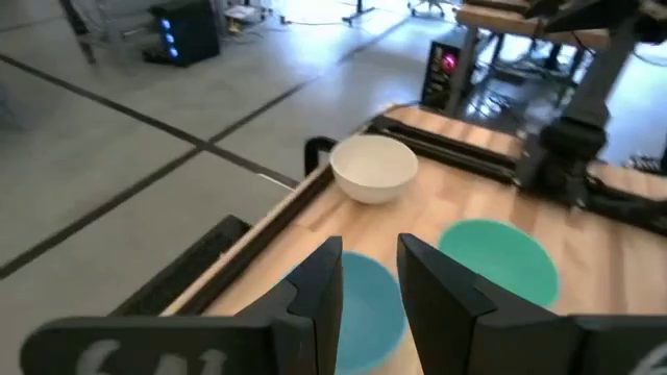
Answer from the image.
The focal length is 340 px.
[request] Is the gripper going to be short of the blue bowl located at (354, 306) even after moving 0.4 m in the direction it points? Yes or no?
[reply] No.
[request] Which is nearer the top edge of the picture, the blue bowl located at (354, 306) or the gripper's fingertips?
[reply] The gripper's fingertips.
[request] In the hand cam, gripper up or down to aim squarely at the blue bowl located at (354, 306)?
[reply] Down.
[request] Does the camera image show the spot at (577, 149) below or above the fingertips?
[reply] Above.
